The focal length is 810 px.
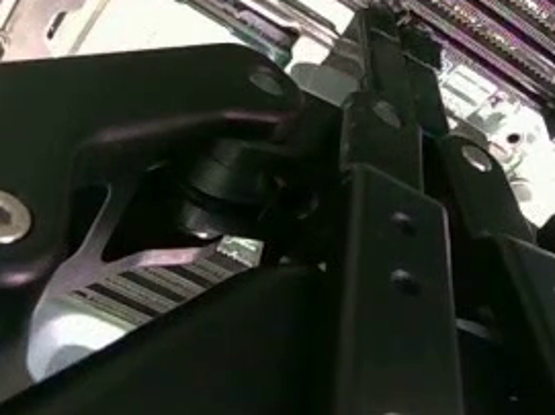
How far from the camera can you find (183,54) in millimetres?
108

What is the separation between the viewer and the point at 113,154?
0.091 m

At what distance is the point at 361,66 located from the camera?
0.137 meters

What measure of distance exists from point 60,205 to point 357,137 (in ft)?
0.150

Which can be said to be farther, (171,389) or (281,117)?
(281,117)

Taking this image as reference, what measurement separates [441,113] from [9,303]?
0.269 feet

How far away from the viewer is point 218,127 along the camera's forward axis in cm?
10.2

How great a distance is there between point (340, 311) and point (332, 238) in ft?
0.053

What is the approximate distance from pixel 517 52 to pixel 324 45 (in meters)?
0.043

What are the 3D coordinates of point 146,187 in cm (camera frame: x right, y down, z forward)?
(-1.7, -0.3, 10.9)

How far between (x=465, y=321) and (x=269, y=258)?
2.7 cm

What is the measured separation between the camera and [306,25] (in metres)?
0.172

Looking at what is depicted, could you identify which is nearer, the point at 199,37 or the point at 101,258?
the point at 101,258

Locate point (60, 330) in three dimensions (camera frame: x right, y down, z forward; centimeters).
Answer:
(-6.2, 3.5, 24.2)

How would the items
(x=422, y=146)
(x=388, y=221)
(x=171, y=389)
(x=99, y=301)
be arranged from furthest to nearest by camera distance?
1. (x=99, y=301)
2. (x=422, y=146)
3. (x=388, y=221)
4. (x=171, y=389)

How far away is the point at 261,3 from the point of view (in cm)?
16.8

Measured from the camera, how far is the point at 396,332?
0.077 metres

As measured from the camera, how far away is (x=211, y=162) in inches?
4.16

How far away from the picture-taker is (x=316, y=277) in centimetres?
9.0

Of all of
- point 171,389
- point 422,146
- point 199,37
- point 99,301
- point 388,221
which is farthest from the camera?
point 99,301

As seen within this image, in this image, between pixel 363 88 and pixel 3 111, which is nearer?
pixel 3 111

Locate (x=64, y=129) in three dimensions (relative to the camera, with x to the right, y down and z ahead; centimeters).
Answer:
(-2.2, -0.8, 8.6)
